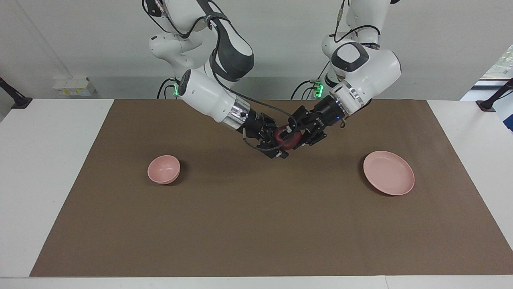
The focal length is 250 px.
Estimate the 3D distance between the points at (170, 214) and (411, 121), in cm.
114.1
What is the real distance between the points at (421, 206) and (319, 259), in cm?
45.0
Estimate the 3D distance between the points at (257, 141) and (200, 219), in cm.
40.5
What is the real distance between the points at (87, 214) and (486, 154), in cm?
162.8
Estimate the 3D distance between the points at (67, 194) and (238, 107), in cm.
77.6
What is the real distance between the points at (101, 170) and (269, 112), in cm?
76.1
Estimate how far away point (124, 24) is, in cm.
156.8
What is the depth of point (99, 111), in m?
1.178
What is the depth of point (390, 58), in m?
0.593
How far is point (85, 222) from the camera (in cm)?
86.4
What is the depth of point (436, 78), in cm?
196.2
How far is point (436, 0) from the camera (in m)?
1.494
